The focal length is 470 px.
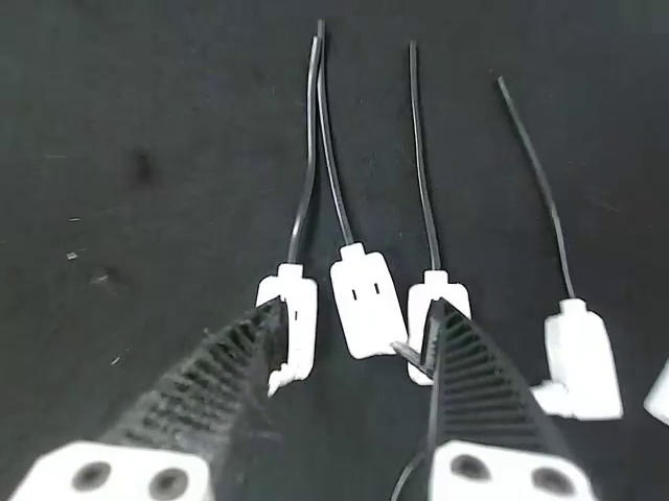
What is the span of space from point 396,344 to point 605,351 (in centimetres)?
9.6

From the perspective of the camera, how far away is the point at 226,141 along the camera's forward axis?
265 mm

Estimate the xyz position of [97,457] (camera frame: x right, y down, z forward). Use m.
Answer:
(-0.036, 0.034, 0.075)

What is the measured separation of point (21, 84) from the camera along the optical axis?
274 mm

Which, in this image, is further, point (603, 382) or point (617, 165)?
point (617, 165)

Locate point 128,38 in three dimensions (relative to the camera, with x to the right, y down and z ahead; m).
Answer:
(-0.115, -0.117, 0.273)

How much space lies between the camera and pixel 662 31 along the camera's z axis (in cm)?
25.7

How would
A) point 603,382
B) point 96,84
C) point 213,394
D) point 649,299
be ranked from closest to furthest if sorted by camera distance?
1. point 213,394
2. point 603,382
3. point 649,299
4. point 96,84

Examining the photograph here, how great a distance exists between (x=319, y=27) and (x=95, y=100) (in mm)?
133

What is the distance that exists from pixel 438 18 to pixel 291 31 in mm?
82

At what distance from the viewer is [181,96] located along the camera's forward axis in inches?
10.57

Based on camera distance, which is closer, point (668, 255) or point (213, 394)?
point (213, 394)

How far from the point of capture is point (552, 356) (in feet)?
0.769

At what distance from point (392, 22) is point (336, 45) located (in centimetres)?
3.4

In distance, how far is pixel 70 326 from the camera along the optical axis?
261 mm

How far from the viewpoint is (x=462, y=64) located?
26.1 cm

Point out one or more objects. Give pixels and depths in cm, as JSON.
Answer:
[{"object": "white socket", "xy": [367, 301], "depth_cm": 23.6}]

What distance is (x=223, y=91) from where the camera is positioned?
26.7 centimetres
